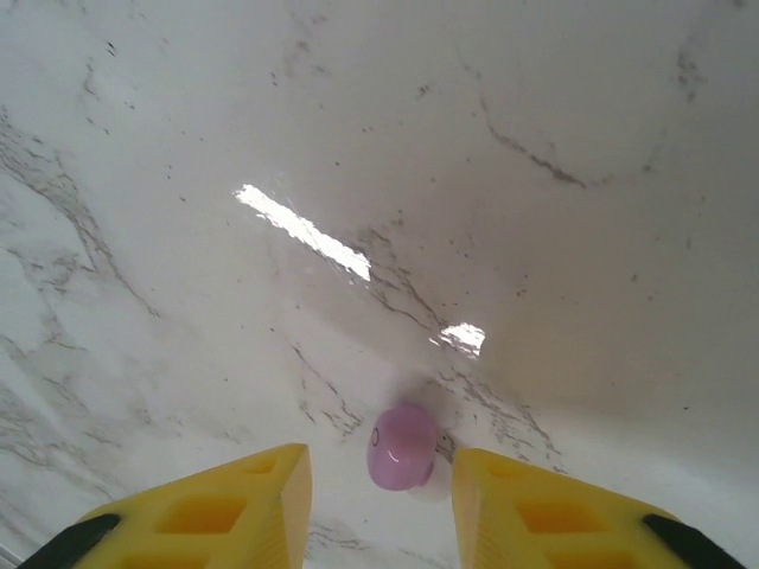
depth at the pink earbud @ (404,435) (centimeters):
10.3
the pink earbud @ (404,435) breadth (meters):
0.015
